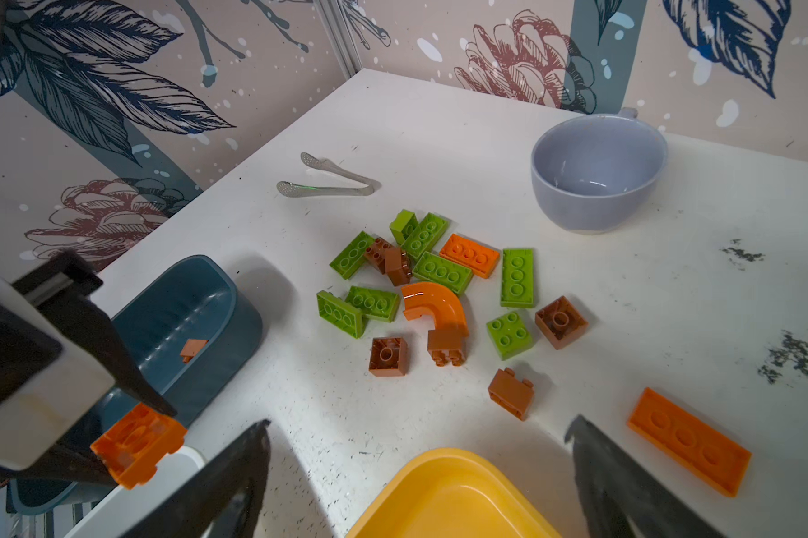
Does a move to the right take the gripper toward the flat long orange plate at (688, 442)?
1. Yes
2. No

1

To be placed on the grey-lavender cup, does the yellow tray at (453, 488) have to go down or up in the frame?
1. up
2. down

1

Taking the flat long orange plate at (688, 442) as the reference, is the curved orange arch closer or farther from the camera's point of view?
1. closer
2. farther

2

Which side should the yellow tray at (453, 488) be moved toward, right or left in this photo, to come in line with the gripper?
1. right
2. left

2

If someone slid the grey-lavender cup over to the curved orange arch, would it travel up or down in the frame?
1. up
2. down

2

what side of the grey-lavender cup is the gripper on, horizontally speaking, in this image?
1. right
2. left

2

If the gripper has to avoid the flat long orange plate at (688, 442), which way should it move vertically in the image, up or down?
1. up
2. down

1

